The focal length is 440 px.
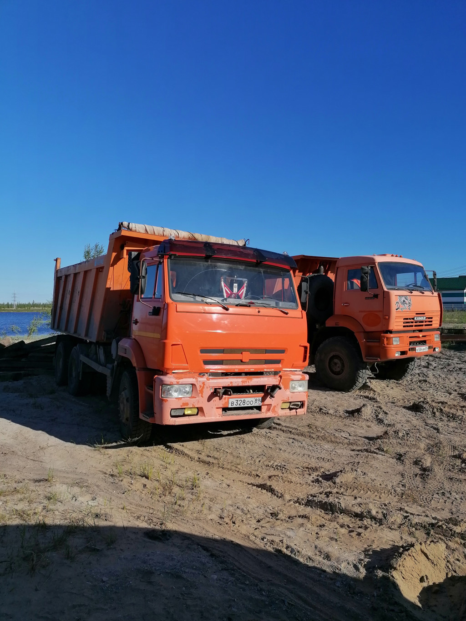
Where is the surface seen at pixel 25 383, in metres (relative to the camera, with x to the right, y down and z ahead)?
(-4.76, 1.67, 10.12)

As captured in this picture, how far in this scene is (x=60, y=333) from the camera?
35.3 ft

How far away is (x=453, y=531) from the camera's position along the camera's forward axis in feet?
12.3

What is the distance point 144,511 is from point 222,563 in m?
1.10

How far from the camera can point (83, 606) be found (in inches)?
102

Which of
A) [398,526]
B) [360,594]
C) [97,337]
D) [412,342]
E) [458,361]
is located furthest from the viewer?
[458,361]

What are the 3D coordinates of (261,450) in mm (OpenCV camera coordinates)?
(380, 1867, 5879)

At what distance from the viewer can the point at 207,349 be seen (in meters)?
5.11

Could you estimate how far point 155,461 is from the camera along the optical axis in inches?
211

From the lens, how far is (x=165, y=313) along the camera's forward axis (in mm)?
4996

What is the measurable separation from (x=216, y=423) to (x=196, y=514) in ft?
9.72

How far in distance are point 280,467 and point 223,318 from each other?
191cm

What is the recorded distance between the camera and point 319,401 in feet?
28.2

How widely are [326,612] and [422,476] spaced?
2.81m

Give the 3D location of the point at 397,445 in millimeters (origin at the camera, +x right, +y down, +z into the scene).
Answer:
(2290, 1883, 6148)

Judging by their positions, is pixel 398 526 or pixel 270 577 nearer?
pixel 270 577

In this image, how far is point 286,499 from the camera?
14.4ft

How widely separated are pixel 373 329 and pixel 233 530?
6.15 metres

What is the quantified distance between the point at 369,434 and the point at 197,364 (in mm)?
3193

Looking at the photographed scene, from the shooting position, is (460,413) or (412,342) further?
(412,342)

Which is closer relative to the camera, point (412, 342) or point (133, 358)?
point (133, 358)

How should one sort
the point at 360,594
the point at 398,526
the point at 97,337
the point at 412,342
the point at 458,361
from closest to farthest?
1. the point at 360,594
2. the point at 398,526
3. the point at 97,337
4. the point at 412,342
5. the point at 458,361

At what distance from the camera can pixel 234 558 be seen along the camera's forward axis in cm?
329
